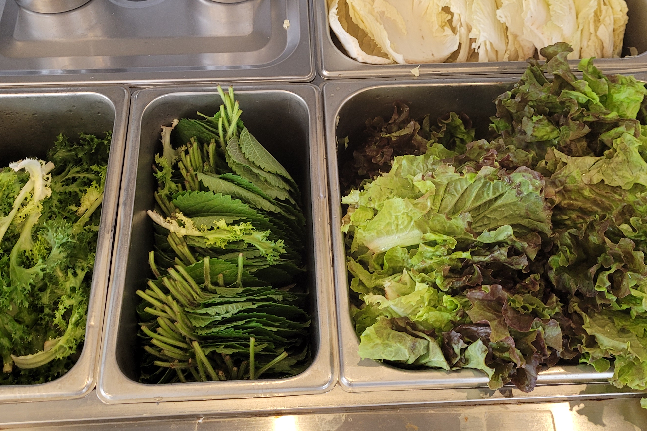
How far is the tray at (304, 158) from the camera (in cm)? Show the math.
Endpoints: (210, 85), (210, 399)
True span ≈ 26.4 cm
Apparent span = 399 − 85 = 314 px
Focal length ≈ 750 px
Depth = focal length × true span / apparent span = 750 × 26.4 / 314 = 63.1 cm
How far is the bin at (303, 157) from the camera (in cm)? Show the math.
Endpoints: (210, 86), (210, 400)
True span ≈ 26.4 cm
Apparent span = 400 − 86 = 314 px
Depth = focal length × true span / apparent span = 750 × 26.4 / 314 = 63.1 cm
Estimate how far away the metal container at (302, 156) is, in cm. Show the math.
Endpoints: (206, 87), (206, 400)
True span ≈ 26.3 cm
Apparent span = 400 − 87 = 313 px
Depth = focal length × true span / apparent span = 750 × 26.3 / 313 = 63.0 cm
